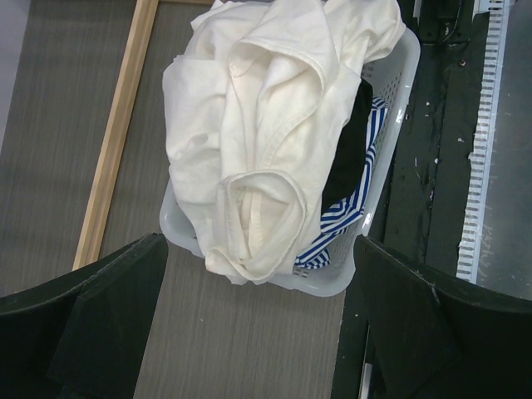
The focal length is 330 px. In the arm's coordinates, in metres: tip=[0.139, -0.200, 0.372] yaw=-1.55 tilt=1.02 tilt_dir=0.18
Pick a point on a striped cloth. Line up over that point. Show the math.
Striped cloth: at (344, 212)
Where the gripper would land: (310, 241)
Gap right in the picture: about 0.039 m
Gap up in the picture: about 0.033 m
Picture right, in the arm's axes = (cos(yaw), sin(yaw)) = (cos(-1.55), sin(-1.55)) = (0.021, -1.000)
Picture up, in the arm's axes = (-sin(yaw), cos(yaw)) = (1.000, 0.021)
Move = gap right * picture right + gap up * picture up = 0.039 * (0.021, -1.000) + 0.033 * (1.000, 0.021) = (0.034, -0.038) m
Goal = tip + move = (0.139, -0.200) + (0.034, -0.038) = (0.173, -0.238) m
Length of the move = sqrt(0.034^2 + (-0.038)^2) = 0.051 m
Already lined up (within 0.02 m)? 0.051 >= 0.02, so no
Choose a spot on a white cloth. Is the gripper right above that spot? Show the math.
White cloth: at (261, 87)
Where the gripper would land: (310, 241)
Gap right in the picture: about -0.039 m
Gap up in the picture: about 0.153 m
Picture right, in the arm's axes = (cos(yaw), sin(yaw)) = (cos(-1.55), sin(-1.55)) = (0.021, -1.000)
Picture up, in the arm's axes = (-sin(yaw), cos(yaw)) = (1.000, 0.021)
Move = gap right * picture right + gap up * picture up = -0.039 * (0.021, -1.000) + 0.153 * (1.000, 0.021) = (0.152, 0.042) m
Goal = tip + move = (0.139, -0.200) + (0.152, 0.042) = (0.291, -0.158) m
Length of the move = sqrt(0.152^2 + 0.042^2) = 0.158 m
Lined up (within 0.02 m)? 0.158 >= 0.02, so no
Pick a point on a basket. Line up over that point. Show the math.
Basket: at (391, 75)
Where the gripper would land: (310, 241)
Gap right in the picture: about 0.105 m
Gap up in the picture: about 0.218 m
Picture right, in the arm's axes = (cos(yaw), sin(yaw)) = (cos(-1.55), sin(-1.55)) = (0.021, -1.000)
Picture up, in the arm's axes = (-sin(yaw), cos(yaw)) = (1.000, 0.021)
Move = gap right * picture right + gap up * picture up = 0.105 * (0.021, -1.000) + 0.218 * (1.000, 0.021) = (0.220, -0.100) m
Goal = tip + move = (0.139, -0.200) + (0.220, -0.100) = (0.359, -0.300) m
Length of the move = sqrt(0.220^2 + (-0.100)^2) = 0.242 m
Already lined up (within 0.02 m)? 0.242 >= 0.02, so no
